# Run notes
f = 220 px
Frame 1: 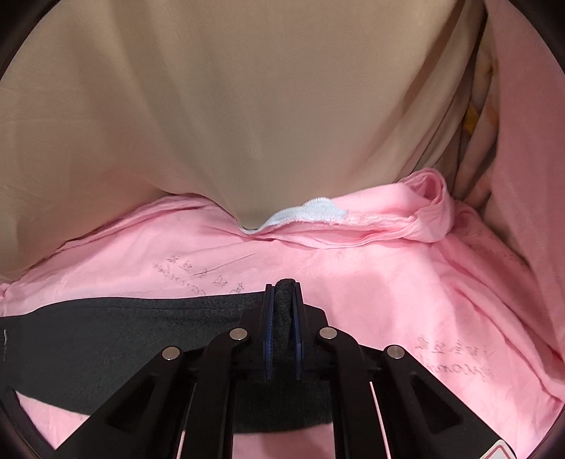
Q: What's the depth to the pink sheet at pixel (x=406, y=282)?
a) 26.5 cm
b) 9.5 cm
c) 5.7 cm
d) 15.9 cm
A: d) 15.9 cm
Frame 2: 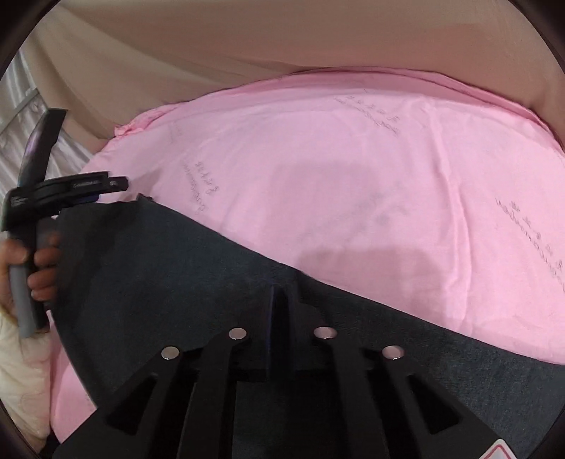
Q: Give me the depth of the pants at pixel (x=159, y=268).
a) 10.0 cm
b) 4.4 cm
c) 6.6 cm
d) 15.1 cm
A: d) 15.1 cm
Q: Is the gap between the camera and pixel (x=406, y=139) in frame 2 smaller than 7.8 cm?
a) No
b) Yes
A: a) No
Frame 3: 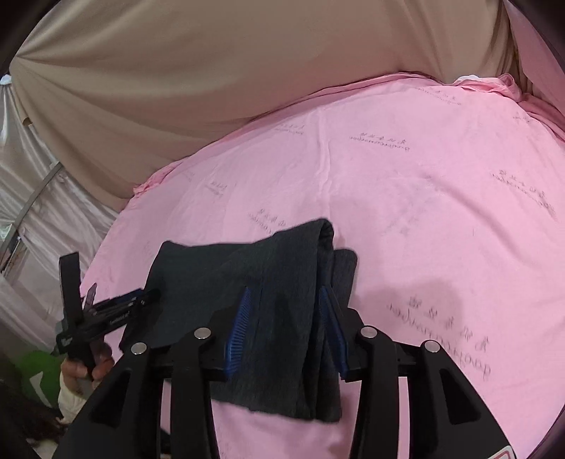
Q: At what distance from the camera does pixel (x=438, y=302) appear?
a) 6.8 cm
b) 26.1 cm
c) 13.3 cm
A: c) 13.3 cm
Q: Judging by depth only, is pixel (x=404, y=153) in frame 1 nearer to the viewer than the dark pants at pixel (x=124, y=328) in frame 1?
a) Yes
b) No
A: b) No
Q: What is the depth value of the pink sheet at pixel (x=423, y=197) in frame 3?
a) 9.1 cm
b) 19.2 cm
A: b) 19.2 cm
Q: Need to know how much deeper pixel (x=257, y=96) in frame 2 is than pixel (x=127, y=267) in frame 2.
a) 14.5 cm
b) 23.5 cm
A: a) 14.5 cm
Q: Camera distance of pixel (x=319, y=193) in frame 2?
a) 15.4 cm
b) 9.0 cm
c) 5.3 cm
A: a) 15.4 cm
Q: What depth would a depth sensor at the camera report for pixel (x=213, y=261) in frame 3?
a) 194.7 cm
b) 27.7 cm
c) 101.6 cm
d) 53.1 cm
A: b) 27.7 cm
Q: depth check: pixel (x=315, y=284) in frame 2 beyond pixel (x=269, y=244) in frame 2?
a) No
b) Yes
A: a) No
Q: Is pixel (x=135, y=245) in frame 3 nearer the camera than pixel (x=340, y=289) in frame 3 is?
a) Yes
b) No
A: b) No
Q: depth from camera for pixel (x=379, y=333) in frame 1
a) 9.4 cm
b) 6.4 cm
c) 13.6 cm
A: c) 13.6 cm
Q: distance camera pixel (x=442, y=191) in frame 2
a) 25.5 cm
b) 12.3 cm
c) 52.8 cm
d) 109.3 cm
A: b) 12.3 cm
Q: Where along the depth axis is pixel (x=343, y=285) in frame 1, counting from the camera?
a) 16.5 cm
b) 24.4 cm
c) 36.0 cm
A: a) 16.5 cm
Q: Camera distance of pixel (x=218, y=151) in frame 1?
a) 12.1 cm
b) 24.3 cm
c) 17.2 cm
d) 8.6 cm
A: c) 17.2 cm
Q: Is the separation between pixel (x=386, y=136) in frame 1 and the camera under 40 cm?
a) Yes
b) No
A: a) Yes
